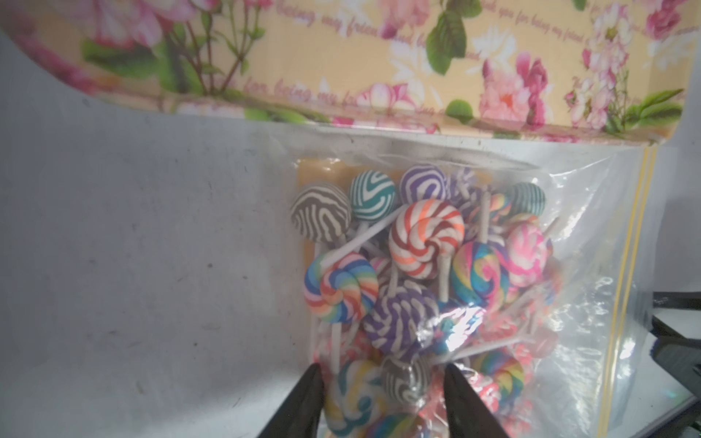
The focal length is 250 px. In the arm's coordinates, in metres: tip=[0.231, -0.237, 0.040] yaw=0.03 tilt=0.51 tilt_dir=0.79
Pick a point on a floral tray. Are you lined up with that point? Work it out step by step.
Floral tray: pixel (341, 64)
Going straight down, the gripper lands at: (362, 365)
Gap right in the picture ~ -0.006 m
Gap up in the picture ~ 0.103 m
Picture right, in the arm's axes = (cos(yaw), sin(yaw)) = (cos(0.03), sin(0.03)) = (1.000, 0.030)
Picture up, in the arm's axes = (-sin(yaw), cos(yaw)) = (-0.030, 1.000)
Move = gap right * picture right + gap up * picture up = -0.006 * (1.000, 0.030) + 0.103 * (-0.030, 1.000) = (-0.009, 0.103) m
Target = tip + move = (0.231, -0.237) + (-0.009, 0.103) = (0.222, -0.134) m
Length of the move = sqrt((-0.009)**2 + 0.103**2) = 0.103 m
Lined up (within 0.02 m)? 0.103 >= 0.02, so no
